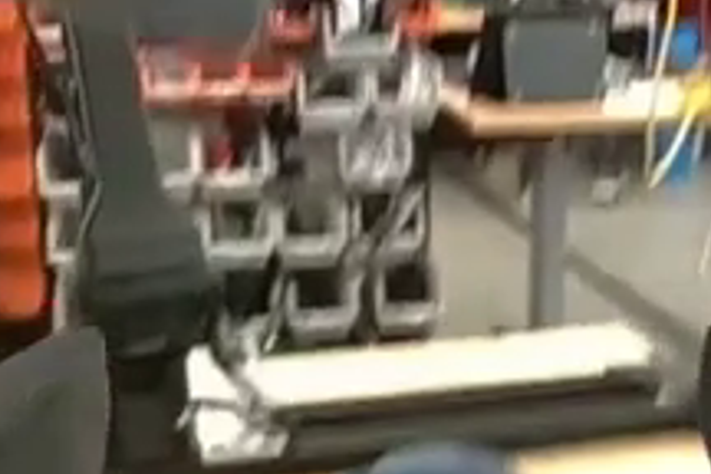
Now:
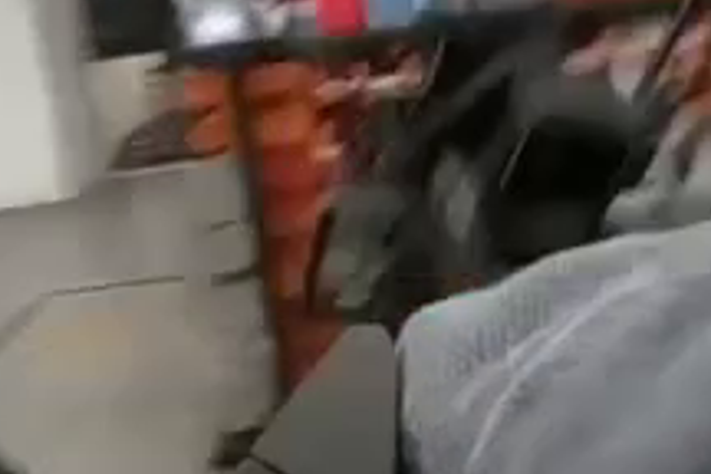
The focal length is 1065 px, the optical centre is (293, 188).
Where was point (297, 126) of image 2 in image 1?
[9, 18]
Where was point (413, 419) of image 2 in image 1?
moved
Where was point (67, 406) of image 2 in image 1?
out of view
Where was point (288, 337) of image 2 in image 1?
out of view
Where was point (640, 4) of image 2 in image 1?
out of view
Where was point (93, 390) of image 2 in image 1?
out of view
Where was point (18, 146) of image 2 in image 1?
out of view
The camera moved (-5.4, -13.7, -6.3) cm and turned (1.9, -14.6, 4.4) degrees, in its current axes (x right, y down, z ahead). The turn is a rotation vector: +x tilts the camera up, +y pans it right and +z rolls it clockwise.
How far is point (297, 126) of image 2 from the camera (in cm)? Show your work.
In image 1: (9, 18)
Lens distortion: small
With the camera's turn undone = (9, 18) rotated by (-1.9, 14.6, -4.4) degrees = (277, 71)
Parallax in y = 71 − 126 = -55 px
Pixels from centre = 71 − 188 = -117 px
Depth = (focal length × move down − pixels from centre × move ahead) ÷ parallax = (1065 × (-13.7) − (-117) × (-6.3)) ÷ (-55) = (-14590.5 − 737.1) ÷ (-55) = -15327.6 ÷ (-55) = 278.7 cm
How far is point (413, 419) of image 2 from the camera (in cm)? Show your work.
In image 1: it moved, so can't triangulate
Estimated depth ≈ 8.6 cm
